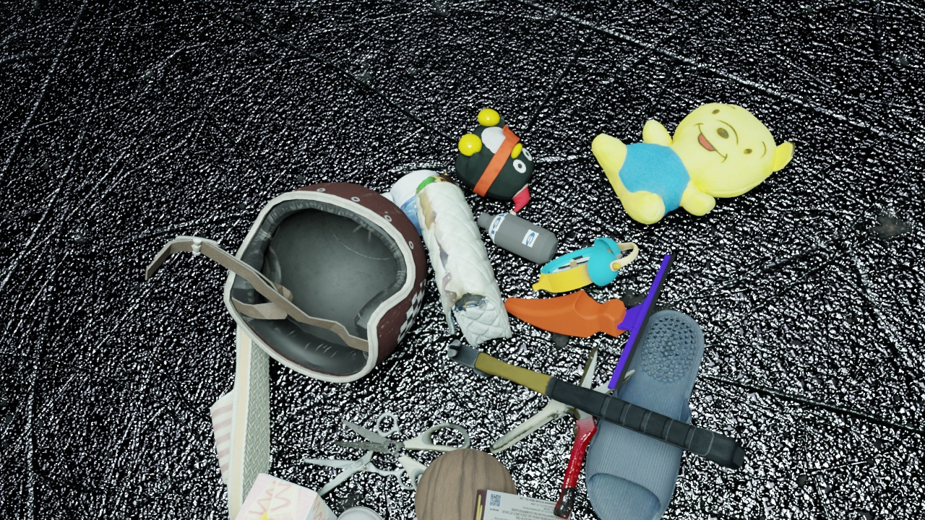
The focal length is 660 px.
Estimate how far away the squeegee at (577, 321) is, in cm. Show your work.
Edge pixels: (506, 307), (673, 257)
Real span across the view ≈ 21.3 cm
Span in pixels = √((673 − 506)² + (307 − 257)²) = 174 px
Distance = focal length × real span / span in pixels = 660 × 21.3 / 174 = 80.8 cm
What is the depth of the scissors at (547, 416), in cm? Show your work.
Edge pixels: (491, 452), (599, 349)
Real span across the view ≈ 16.9 cm
Span in pixels = √((599 − 491)² + (452 − 349)²) = 149 px
Distance = focal length × real span / span in pixels = 660 × 16.9 / 149 = 74.9 cm
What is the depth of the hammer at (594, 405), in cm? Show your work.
Edge pixels: (448, 345), (744, 459)
Real span across the view ≈ 33.2 cm
Span in pixels = √((744 − 448)² + (459 − 345)²) = 317 px
Distance = focal length × real span / span in pixels = 660 × 33.2 / 317 = 69.1 cm
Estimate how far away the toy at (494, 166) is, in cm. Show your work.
Edge pixels: (494, 109), (494, 199)
Real span across the view ≈ 12.1 cm
Span in pixels = 199 − 109 = 90 px
Distance = focal length × real span / span in pixels = 660 × 12.1 / 90 = 88.7 cm
